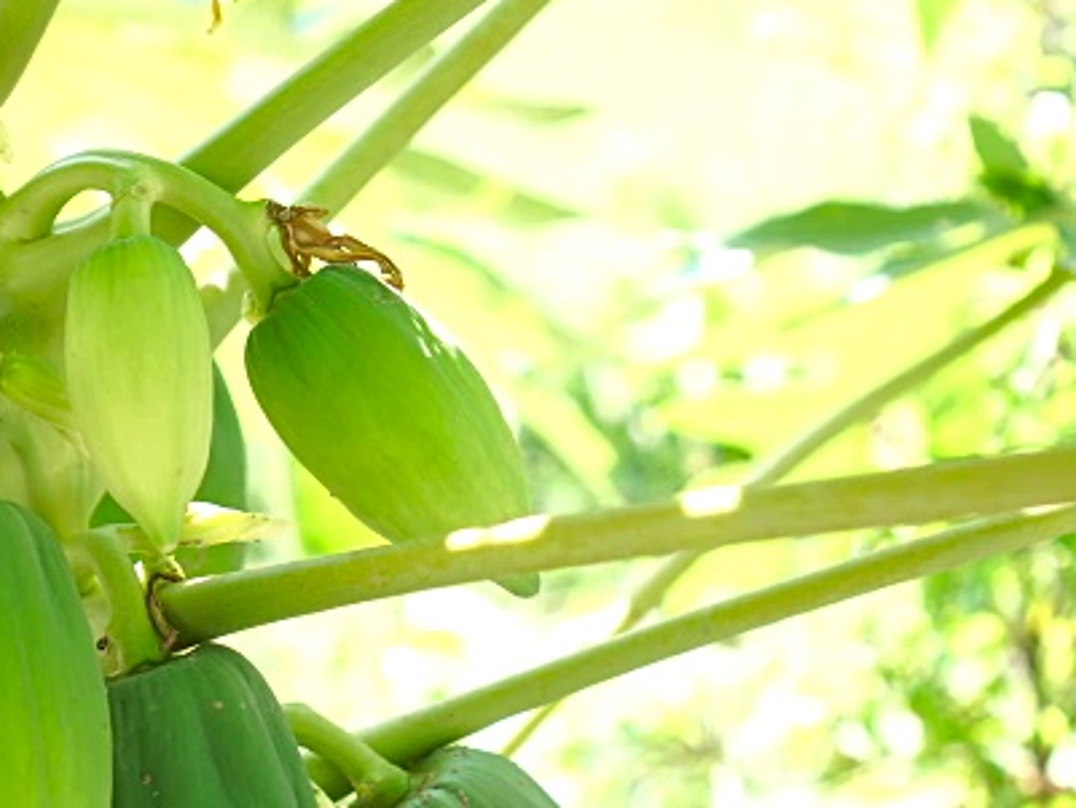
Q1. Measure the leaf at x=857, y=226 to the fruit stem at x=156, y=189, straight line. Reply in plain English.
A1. About 1.9 ft, straight-line.

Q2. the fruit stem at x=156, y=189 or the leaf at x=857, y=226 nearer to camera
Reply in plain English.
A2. The fruit stem sits closer.

